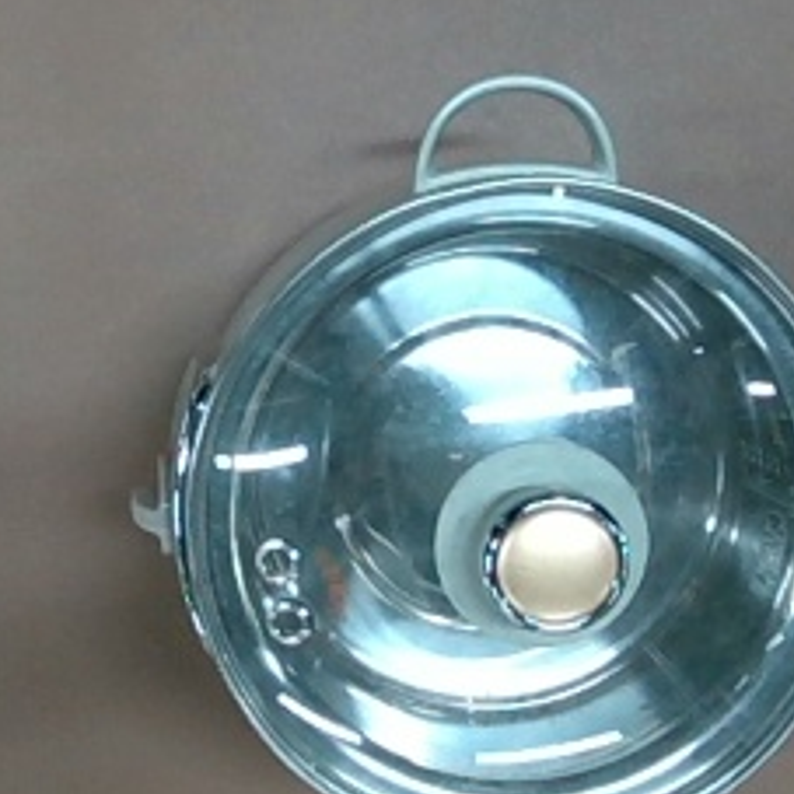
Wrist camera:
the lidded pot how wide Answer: Something like 9.4 inches.
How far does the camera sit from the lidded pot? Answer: 16.4 inches.
